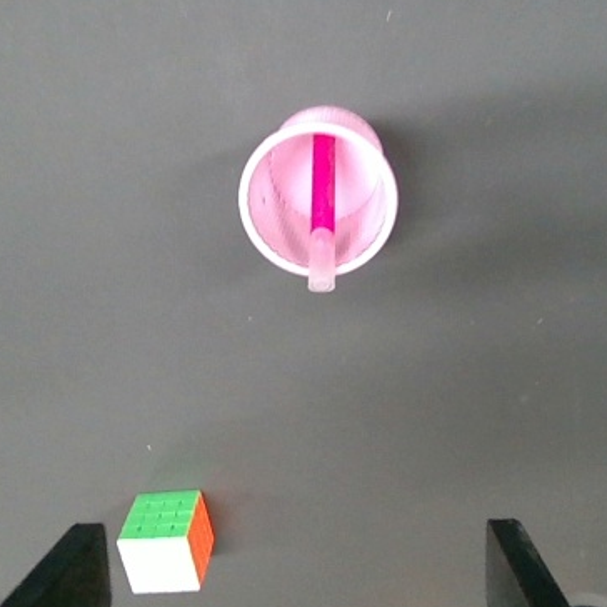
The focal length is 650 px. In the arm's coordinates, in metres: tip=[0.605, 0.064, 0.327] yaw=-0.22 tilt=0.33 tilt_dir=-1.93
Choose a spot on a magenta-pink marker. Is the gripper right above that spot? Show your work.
Magenta-pink marker: at (319, 194)
Going straight down, the gripper lands at: (341, 254)
Offset right in the picture ≈ -0.014 m
Offset up in the picture ≈ 0.034 m
Picture right, in the arm's axes = (cos(yaw), sin(yaw)) = (cos(-0.22), sin(-0.22)) = (0.976, -0.218)
Picture up, in the arm's axes = (-sin(yaw), cos(yaw)) = (0.218, 0.976)
Move = offset right · picture right + offset up · picture up = -0.014 · (0.976, -0.218) + 0.034 · (0.218, 0.976) = (-0.006, 0.036) m
Goal = tip + move = (0.605, 0.064) + (-0.006, 0.036) = (0.599, 0.100) m
Length of the move = √((-0.006)² + 0.036²) = 0.036 m
Lined up (within 0.02 m)? 0.036 ≥ 0.02, so no
